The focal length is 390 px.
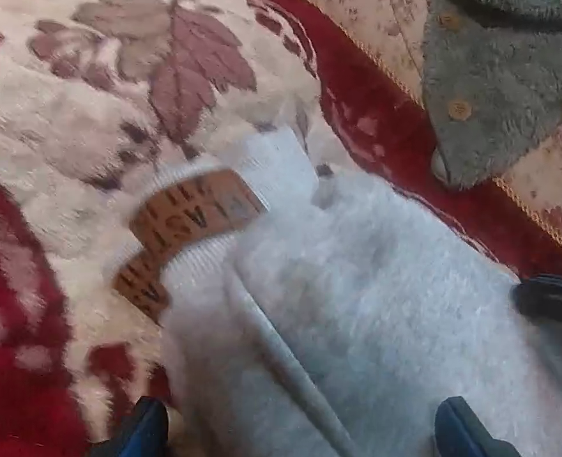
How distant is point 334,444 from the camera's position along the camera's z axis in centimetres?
9.8

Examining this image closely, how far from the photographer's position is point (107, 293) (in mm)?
174

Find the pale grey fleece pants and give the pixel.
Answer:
(369, 350)

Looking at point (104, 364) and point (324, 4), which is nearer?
point (104, 364)

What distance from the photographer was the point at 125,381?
14.1 cm

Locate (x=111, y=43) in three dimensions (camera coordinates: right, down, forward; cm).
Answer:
(-11.0, -12.5, 22.0)

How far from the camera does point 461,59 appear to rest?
0.400m

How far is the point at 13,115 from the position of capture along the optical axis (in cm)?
16.3

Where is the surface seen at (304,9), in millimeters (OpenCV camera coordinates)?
(24, -267, 423)

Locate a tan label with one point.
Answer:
(197, 213)

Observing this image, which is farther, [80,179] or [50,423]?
[80,179]

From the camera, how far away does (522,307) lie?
166 mm

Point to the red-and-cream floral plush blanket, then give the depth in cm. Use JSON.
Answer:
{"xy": [5, 133], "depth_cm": 15.9}

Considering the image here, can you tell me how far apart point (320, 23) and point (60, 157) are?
0.354 m

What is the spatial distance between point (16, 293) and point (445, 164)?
39.7 cm

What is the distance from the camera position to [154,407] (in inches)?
4.07

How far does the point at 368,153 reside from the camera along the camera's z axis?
0.393 metres

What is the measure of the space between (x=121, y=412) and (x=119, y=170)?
0.450 ft

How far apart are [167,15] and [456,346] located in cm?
29.5

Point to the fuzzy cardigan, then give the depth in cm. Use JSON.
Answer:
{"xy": [561, 50], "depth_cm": 33.9}

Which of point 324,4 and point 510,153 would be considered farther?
point 324,4
